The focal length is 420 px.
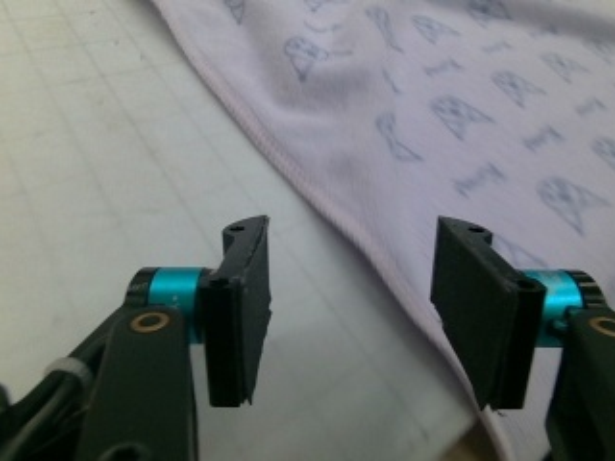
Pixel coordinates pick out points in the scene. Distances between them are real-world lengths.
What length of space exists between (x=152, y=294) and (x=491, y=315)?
61mm

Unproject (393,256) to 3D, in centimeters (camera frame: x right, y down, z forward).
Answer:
(2.7, 0.8, 13.2)

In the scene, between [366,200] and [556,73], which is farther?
[556,73]

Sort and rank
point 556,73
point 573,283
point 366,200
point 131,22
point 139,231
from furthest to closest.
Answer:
point 556,73 > point 131,22 > point 366,200 > point 139,231 > point 573,283

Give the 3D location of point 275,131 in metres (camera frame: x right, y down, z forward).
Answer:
(-0.012, -0.039, 0.164)

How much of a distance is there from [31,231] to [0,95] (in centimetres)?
6.3

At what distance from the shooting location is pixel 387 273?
130 mm

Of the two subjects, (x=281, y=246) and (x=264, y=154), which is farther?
(x=264, y=154)

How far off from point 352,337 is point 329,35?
0.155m

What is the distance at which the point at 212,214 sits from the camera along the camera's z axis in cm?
13.4

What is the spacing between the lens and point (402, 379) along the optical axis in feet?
0.374

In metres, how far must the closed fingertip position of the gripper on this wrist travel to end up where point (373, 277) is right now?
0.023

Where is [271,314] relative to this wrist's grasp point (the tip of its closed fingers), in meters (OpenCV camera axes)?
(-0.021, 0.016, 0.002)

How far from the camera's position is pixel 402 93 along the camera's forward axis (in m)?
0.199

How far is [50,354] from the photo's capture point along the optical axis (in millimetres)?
100

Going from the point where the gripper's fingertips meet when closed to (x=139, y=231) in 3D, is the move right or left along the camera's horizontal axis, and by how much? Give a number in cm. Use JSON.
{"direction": "left", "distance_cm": 6.1}

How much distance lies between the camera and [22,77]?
0.154 meters

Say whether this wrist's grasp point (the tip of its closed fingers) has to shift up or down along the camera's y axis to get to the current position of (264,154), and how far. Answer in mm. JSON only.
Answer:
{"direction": "up", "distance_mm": 36}

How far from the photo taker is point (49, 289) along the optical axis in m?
0.109

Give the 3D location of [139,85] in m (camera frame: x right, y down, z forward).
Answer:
(-0.066, -0.057, 0.164)

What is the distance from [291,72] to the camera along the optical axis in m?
0.183

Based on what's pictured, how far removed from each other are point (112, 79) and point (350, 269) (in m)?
0.119

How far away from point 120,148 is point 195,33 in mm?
82

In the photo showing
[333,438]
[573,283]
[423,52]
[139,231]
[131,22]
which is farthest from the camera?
[423,52]

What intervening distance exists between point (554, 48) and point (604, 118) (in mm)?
70

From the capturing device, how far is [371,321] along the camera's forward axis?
0.123m
